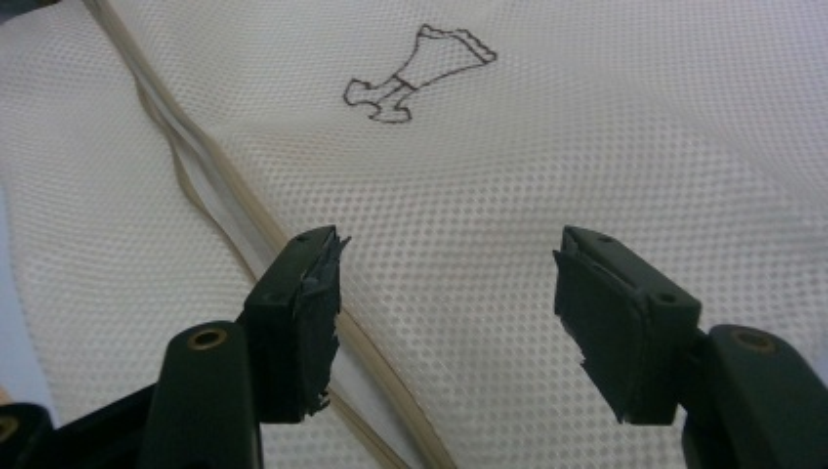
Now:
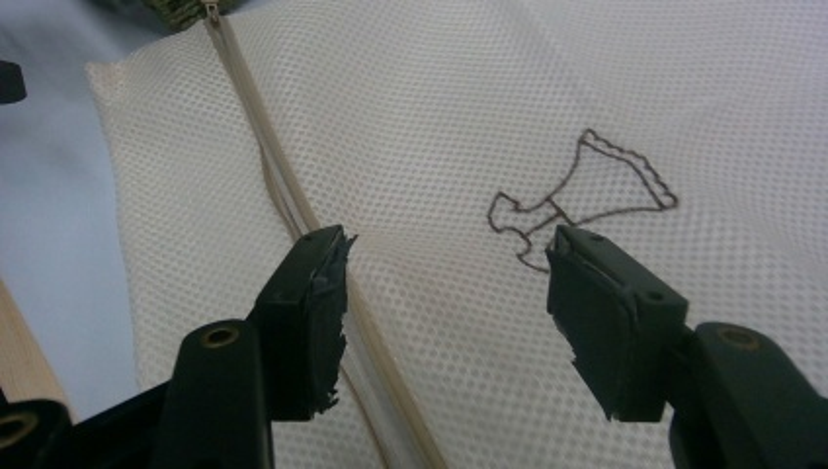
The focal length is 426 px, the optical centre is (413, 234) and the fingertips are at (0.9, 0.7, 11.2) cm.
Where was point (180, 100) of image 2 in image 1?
[54, 51]
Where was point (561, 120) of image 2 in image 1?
[400, 21]
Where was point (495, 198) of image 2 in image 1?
[348, 84]
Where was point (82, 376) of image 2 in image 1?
out of view
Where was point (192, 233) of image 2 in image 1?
[72, 156]
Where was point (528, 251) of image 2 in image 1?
[378, 112]
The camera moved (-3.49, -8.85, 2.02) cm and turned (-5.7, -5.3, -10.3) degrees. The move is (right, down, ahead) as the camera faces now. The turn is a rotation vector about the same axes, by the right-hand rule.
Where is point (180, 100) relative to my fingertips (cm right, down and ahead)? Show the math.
In image 1: (54, 51)
Lens distortion: small
Corrected for the turn = (54, 51) rotated by (5.7, 5.3, 10.3) degrees = (140, -45)
Shift in y = -45 - 100 = -145 px
Pixels from centre = -45 - 234 = -279 px
Depth = (focal length * move down - pixels from centre * move ahead) / shift = (426 * (-8.85) - (-279) * 2.02) / (-145) = (-3770.1 - (-563.58)) / (-145) = -3206.52 / (-145) = 22.1 cm
Right of the camera = (x - centre x) * depth / focal length = (180 - 413) * 22.1 / 426 = -12.1 cm
Down from the camera = (y - centre y) * depth / focal length = (100 - 234) * 22.1 / 426 = -7.0 cm
From the fingertips = (right, down, depth) - fingertips = (-12.1, -7.0, 22.1) - (0.9, 0.7, 11.2) = (-13.0, -7.7, 10.9) cm
Would closing now pinch that exact spot? no
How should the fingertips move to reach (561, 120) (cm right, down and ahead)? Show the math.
In image 1: (400, 21)
Lens distortion: small
Corrected for the turn = (400, 21) rotated by (5.7, 5.3, 10.3) degrees = (484, -31)
Shift in y = -31 - 120 = -151 px
Pixels from centre = -31 - 234 = -265 px
Depth = (focal length * move down - pixels from centre * move ahead) / shift = (426 * (-8.85) - (-265) * 2.02) / (-151) = (-3770.1 - (-535.3)) / (-151) = -3234.8 / (-151) = 21.4 cm
Right of the camera = (x - centre x) * depth / focal length = (561 - 413) * 21.4 / 426 = 7.4 cm
Down from the camera = (y - centre y) * depth / focal length = (120 - 234) * 21.4 / 426 = -5.7 cm
From the fingertips = (right, down, depth) - fingertips = (7.4, -5.7, 21.4) - (0.9, 0.7, 11.2) = (6.5, -6.4, 10.2) cm
Would closing now pinch that exact spot? no
